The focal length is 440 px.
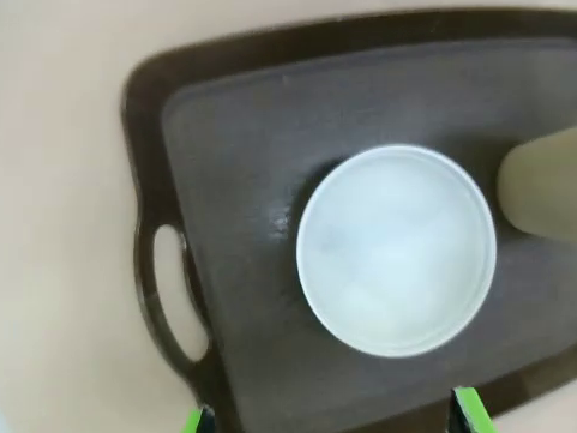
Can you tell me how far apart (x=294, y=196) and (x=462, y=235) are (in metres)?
0.116

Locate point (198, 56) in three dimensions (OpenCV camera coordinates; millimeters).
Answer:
(-58, -103, 263)

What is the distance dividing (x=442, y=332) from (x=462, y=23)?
0.770 feet

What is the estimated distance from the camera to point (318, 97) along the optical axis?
0.912 ft

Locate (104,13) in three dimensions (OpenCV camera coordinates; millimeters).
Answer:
(-122, -137, 252)

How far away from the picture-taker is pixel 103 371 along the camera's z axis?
25.6 centimetres

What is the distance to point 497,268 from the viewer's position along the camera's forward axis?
309 millimetres

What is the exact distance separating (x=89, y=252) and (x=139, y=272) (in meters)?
0.035

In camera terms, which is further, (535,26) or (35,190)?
(535,26)

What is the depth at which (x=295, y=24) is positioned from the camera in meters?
0.275

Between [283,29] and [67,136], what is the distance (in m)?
0.156

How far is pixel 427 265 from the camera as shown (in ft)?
0.903

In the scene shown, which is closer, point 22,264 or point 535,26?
point 22,264

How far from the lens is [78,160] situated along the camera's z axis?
252 millimetres

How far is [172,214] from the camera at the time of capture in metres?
0.264

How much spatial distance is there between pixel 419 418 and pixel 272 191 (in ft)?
0.665

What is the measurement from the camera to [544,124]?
318 mm

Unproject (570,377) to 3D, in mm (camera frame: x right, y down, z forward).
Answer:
(265, 146, 329)

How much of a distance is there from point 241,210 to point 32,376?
0.603 feet

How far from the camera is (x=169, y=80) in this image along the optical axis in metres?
0.261
